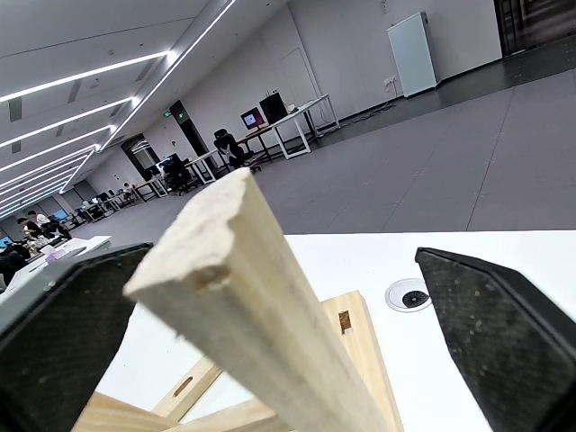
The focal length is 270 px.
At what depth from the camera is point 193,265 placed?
0.07 m

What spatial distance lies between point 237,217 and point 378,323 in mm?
298

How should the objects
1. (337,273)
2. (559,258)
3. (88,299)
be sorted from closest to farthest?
(88,299)
(559,258)
(337,273)

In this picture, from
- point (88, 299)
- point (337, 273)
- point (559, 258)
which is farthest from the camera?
point (337, 273)

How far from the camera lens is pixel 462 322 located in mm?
73

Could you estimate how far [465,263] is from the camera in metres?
0.07

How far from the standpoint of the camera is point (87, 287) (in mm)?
64

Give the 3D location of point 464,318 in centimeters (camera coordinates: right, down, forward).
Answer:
(4.7, 2.3, 7.2)

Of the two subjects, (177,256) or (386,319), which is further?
(386,319)

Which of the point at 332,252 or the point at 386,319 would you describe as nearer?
the point at 386,319

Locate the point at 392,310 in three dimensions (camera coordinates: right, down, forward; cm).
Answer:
(12.9, 9.6, 33.1)

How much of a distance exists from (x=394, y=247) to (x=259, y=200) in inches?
15.17

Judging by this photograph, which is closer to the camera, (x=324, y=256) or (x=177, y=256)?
(x=177, y=256)

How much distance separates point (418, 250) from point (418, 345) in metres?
0.24

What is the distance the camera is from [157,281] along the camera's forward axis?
7.4 centimetres

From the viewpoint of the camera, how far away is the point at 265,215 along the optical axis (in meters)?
0.09

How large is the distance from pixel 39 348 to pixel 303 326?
2.74 inches

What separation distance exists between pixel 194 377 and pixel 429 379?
0.903 feet

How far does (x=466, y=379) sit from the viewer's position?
72 mm

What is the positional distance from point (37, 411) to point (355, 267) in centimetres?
41.3

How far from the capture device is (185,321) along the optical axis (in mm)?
77

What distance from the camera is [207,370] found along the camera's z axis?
0.35 m

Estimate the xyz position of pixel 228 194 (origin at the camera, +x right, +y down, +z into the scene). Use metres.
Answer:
(-0.018, -0.011, 0.082)
